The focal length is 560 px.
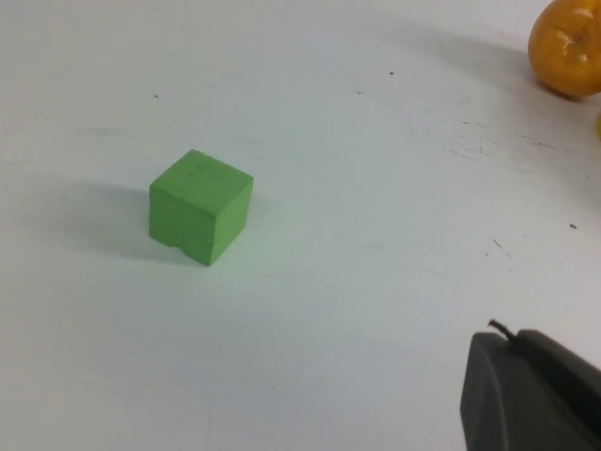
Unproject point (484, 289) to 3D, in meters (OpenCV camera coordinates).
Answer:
(0.094, 0.033, 0.293)

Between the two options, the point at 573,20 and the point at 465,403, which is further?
the point at 573,20

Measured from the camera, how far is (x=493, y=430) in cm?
9.7

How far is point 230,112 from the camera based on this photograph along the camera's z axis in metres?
0.36

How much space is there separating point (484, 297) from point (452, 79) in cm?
22.8

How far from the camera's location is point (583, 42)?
431 mm

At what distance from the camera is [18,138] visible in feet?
0.99

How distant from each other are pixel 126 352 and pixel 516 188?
0.26 m

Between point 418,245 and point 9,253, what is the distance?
0.660 ft

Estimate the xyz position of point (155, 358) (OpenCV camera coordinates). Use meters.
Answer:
(-0.058, 0.054, 0.226)

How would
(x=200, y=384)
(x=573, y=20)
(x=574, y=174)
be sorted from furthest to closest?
(x=573, y=20), (x=574, y=174), (x=200, y=384)

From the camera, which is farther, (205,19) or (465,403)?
(205,19)

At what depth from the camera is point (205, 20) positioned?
44.1cm

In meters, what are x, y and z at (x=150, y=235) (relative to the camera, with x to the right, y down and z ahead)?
(-0.072, 0.005, 0.270)

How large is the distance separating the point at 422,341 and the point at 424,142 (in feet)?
0.54

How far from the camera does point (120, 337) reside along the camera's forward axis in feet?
0.75

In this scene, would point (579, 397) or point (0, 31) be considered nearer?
point (579, 397)

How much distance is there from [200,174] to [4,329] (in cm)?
10.4

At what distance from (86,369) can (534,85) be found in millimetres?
418

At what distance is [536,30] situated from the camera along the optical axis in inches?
18.14

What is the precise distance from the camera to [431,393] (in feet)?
0.79

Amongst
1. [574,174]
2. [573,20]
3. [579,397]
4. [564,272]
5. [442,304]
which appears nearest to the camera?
[579,397]

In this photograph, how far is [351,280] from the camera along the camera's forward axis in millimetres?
278
